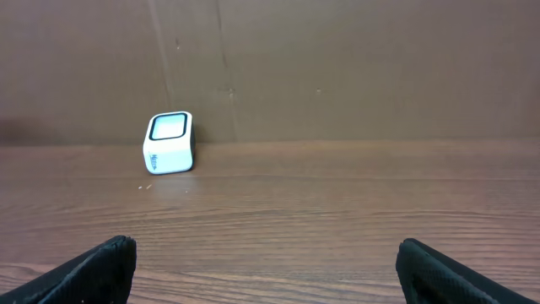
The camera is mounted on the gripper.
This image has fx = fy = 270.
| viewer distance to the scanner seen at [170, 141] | 51.8 centimeters |
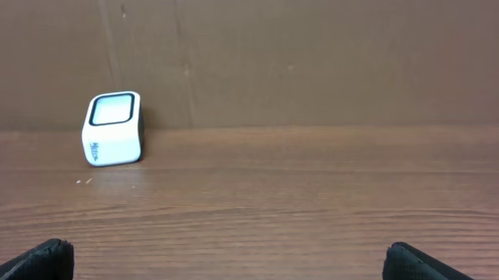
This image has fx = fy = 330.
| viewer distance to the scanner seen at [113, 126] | 51.8 centimeters |
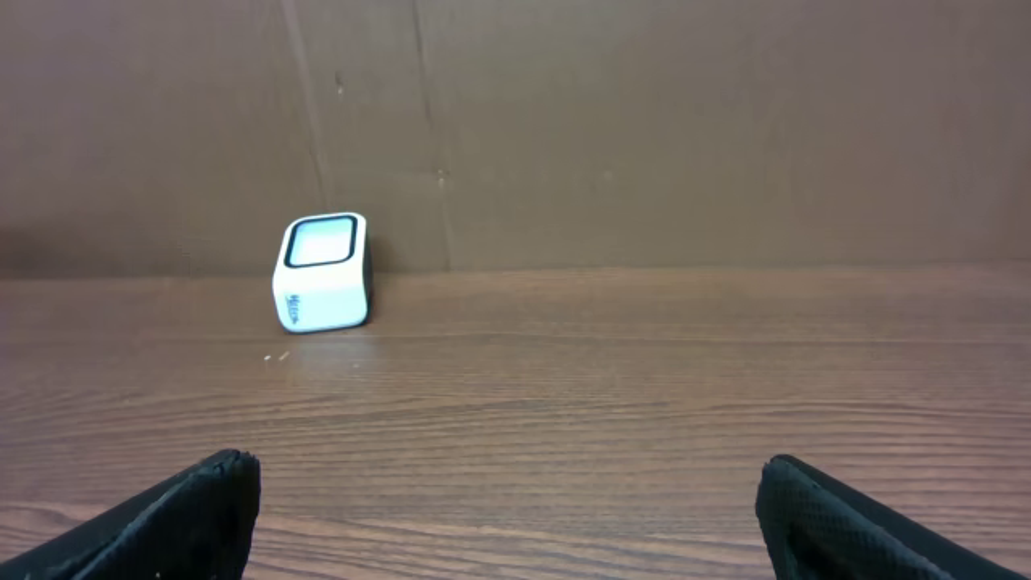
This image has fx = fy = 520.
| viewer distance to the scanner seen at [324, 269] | 51.8 centimeters |
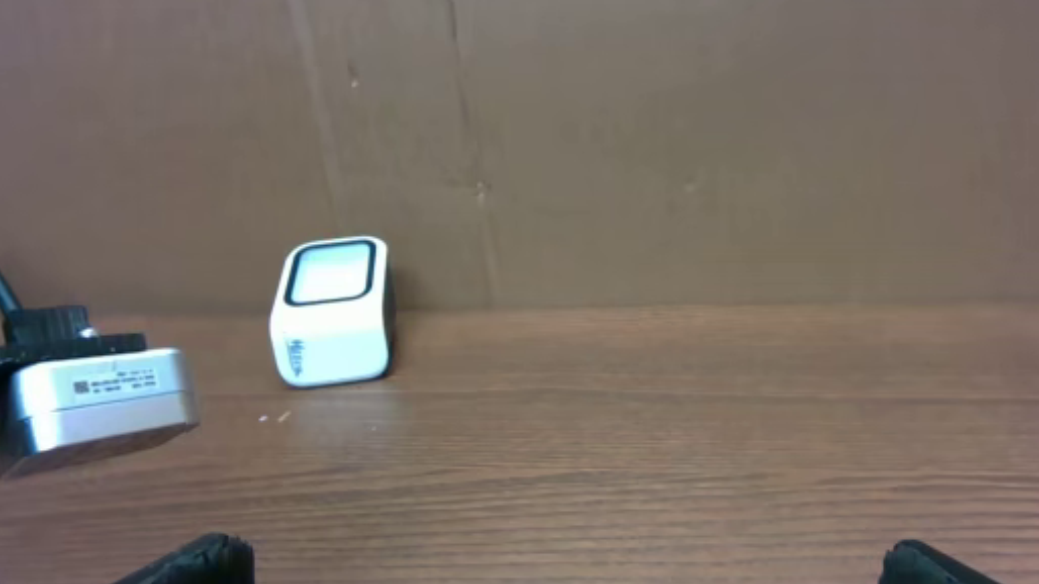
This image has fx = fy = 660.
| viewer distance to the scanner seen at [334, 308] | 51.8 centimeters |
